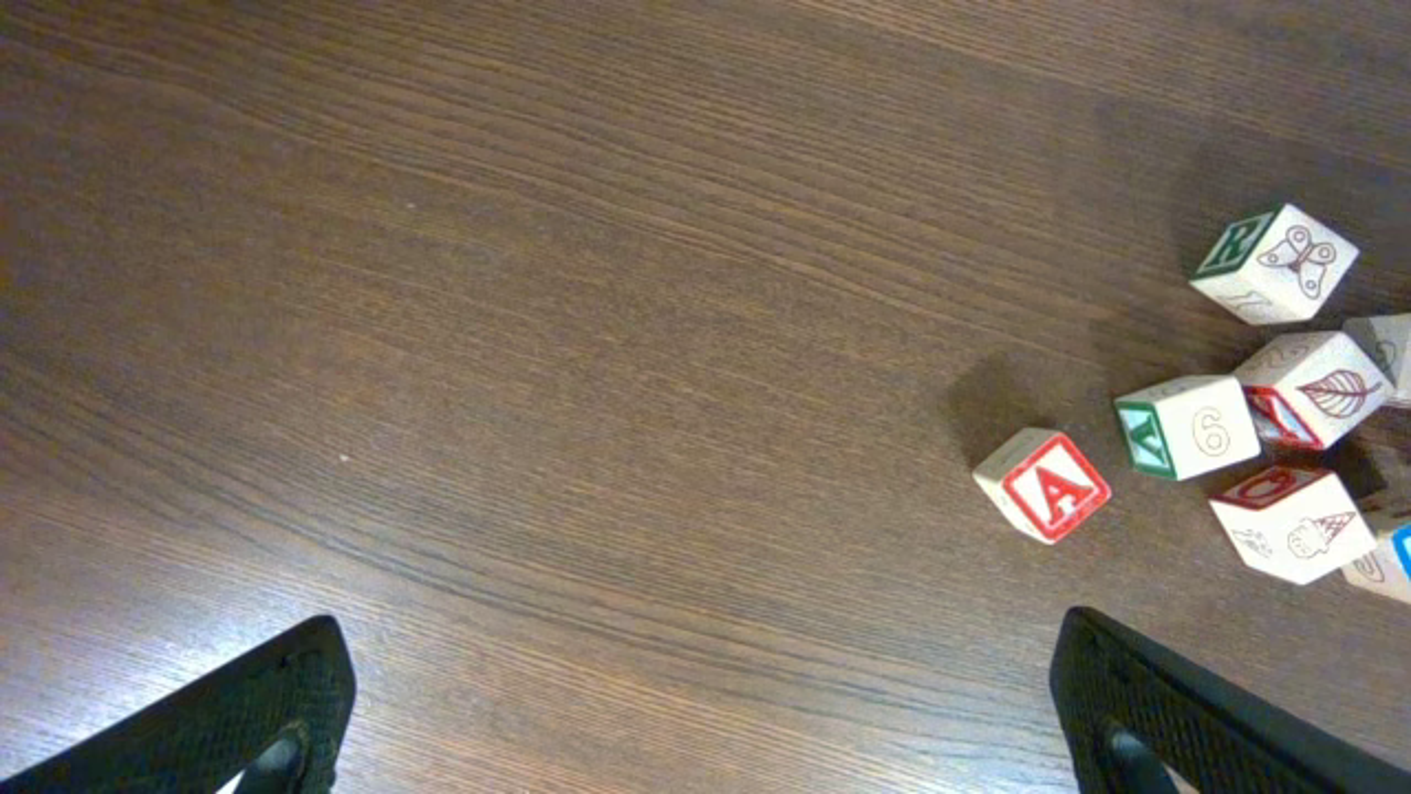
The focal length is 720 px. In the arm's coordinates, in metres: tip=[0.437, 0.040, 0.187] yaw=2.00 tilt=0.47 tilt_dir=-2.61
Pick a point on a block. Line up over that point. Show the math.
Block: pixel (1271, 272)
Spot straight below the gripper: (727, 487)
Gap right in the picture ≈ 0.191 m
Gap up in the picture ≈ 0.083 m
Picture right, in the arm's axes = (cos(yaw), sin(yaw)) = (cos(2.00), sin(2.00)) = (-0.416, 0.909)
Picture up, in the arm's axes = (-sin(yaw), cos(yaw)) = (-0.909, -0.416)
Move = gap right × picture right + gap up × picture up = 0.191 × (-0.416, 0.909) + 0.083 × (-0.909, -0.416) = (-0.155, 0.139) m
New position = tip + move = (0.437, 0.040) + (-0.155, 0.139) = (0.282, 0.179) m
Distance to move = √((-0.155)² + 0.139²) = 0.208 m
Already lined up (within 0.02 m)? 0.208 ≥ 0.02, so no
